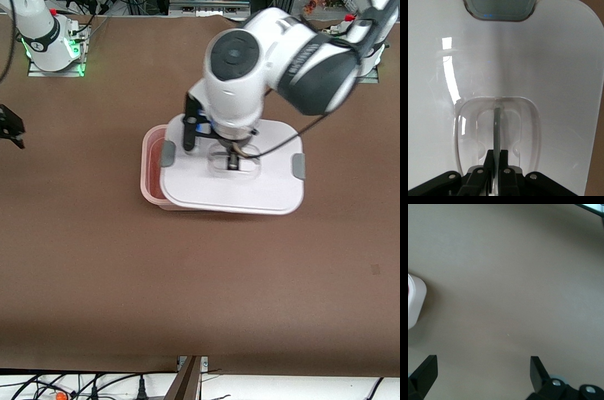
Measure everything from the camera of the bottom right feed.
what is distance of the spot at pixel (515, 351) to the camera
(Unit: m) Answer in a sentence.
The distance between the lens and the spot at pixel (515, 351) is 0.590 m.
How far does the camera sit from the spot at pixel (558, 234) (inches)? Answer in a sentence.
The spot at pixel (558, 234) is at a depth of 21.8 in.
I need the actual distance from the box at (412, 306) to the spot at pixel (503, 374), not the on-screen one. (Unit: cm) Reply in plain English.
Straight-line distance, the box at (412, 306) to the spot at pixel (503, 374): 40.1 cm.
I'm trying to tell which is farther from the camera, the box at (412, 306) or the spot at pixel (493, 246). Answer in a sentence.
Of the box at (412, 306) and the spot at pixel (493, 246), the one with the larger depth is the spot at pixel (493, 246).
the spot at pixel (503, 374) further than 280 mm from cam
yes
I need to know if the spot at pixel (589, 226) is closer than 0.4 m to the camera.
no
